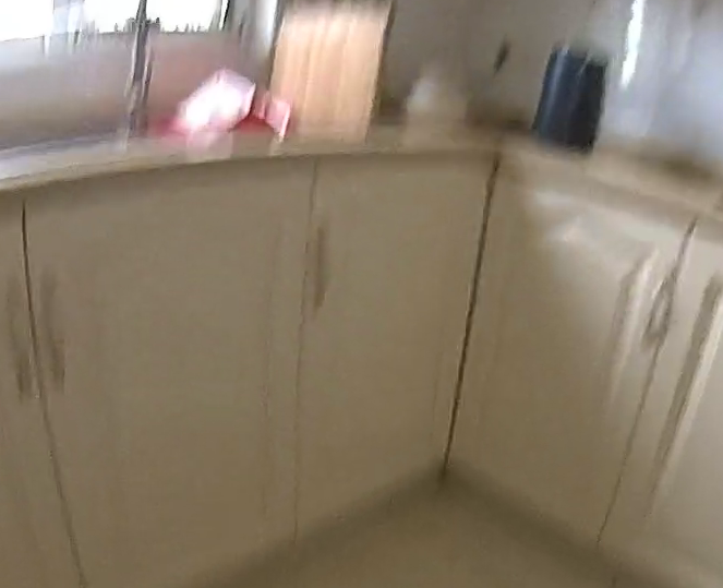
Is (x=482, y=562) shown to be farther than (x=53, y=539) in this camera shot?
Yes

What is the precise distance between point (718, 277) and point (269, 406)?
77.2 centimetres

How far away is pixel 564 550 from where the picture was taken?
133.7 centimetres

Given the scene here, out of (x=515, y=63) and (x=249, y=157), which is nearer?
(x=249, y=157)

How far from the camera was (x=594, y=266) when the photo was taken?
1184 mm

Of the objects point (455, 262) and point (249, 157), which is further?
point (455, 262)

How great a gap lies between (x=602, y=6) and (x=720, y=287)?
94.4 cm

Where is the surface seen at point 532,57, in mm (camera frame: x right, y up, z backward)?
(438, 665, -1768)

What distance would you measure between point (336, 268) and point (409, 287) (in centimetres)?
18.4

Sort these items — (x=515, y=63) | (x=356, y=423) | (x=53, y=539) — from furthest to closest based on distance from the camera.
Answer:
(x=515, y=63) → (x=356, y=423) → (x=53, y=539)

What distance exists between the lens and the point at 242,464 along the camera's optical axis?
1137 mm

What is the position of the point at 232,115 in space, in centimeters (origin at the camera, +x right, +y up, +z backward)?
(-23.2, 33.1, -120.7)

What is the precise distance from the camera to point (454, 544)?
1331mm

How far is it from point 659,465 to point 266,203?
81.6cm

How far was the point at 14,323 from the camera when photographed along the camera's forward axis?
788mm

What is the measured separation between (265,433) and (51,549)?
411 mm

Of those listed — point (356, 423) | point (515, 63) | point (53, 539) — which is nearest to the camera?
point (53, 539)

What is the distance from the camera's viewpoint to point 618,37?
62.37 inches

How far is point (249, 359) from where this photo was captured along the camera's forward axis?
1.08 m

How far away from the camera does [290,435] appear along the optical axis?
1.19 meters

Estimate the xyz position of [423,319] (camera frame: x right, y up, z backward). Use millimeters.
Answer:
(119, -48, -1324)

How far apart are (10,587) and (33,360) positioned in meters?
0.35

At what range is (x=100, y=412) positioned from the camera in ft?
3.01
